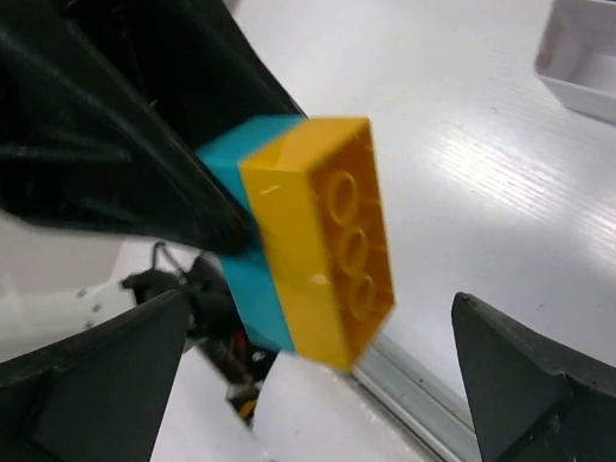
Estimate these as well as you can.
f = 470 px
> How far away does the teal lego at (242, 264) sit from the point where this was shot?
about 13.0 centimetres
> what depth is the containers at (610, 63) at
about 34.9 centimetres
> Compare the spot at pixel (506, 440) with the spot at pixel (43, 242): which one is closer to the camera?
the spot at pixel (506, 440)
